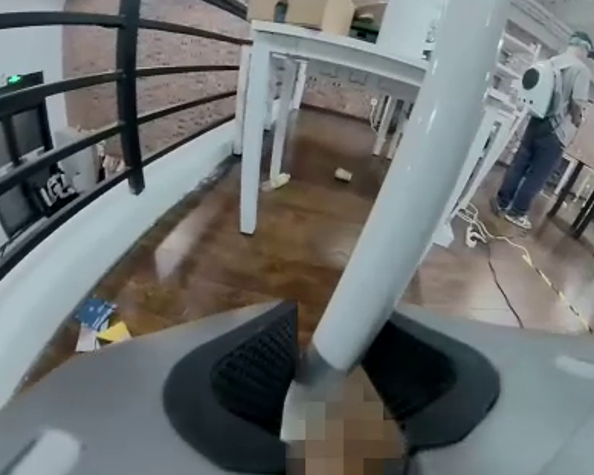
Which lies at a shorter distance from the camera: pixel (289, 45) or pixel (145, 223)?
Pixel (289, 45).
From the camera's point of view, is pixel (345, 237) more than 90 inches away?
Nope.
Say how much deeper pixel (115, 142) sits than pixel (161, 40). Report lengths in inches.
51.5 inches.
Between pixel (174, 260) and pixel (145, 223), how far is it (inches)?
9.4 inches.
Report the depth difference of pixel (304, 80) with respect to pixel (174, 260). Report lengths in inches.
79.5 inches.
